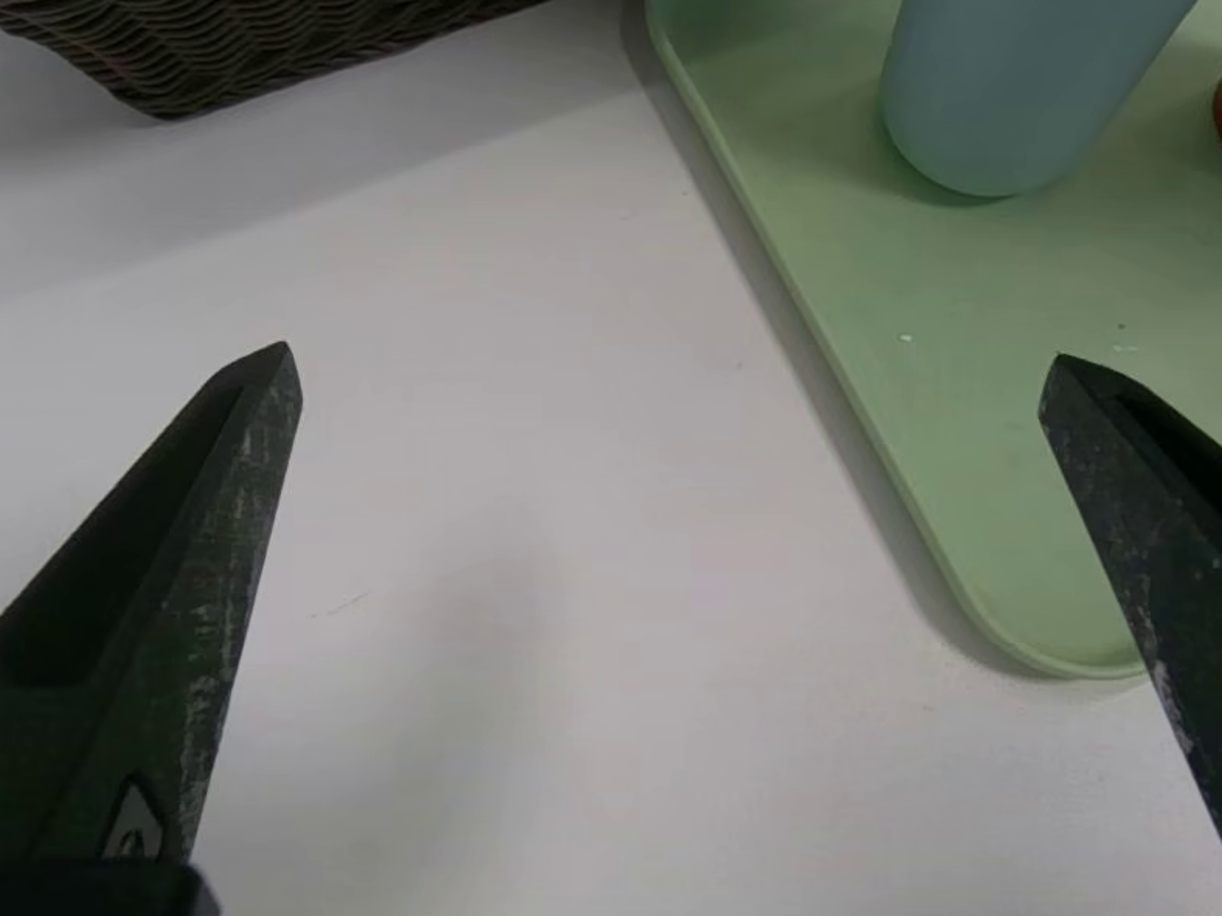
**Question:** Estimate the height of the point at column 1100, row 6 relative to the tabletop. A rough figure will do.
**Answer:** About 88 millimetres.

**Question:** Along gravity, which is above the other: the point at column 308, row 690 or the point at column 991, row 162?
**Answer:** The point at column 991, row 162.

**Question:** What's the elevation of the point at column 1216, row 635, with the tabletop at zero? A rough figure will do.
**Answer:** About 172 millimetres.

